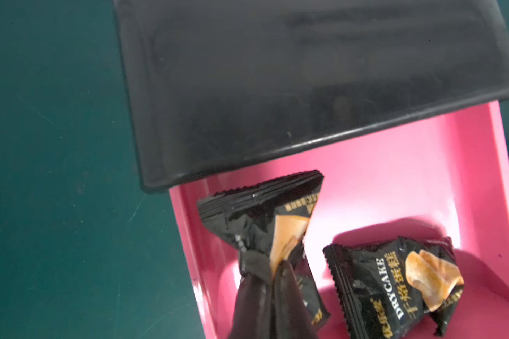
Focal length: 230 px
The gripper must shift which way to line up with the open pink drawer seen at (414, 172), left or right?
For the open pink drawer seen at (414, 172), it's right.

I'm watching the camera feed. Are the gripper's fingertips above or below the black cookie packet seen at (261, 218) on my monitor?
The gripper's fingertips appear below the black cookie packet seen at (261, 218) in the picture.

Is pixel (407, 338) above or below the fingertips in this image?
In the image, pixel (407, 338) is below the fingertips.

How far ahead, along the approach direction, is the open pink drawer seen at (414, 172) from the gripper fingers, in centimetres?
The open pink drawer seen at (414, 172): 8.3 cm.

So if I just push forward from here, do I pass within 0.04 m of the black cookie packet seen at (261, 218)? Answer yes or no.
Yes

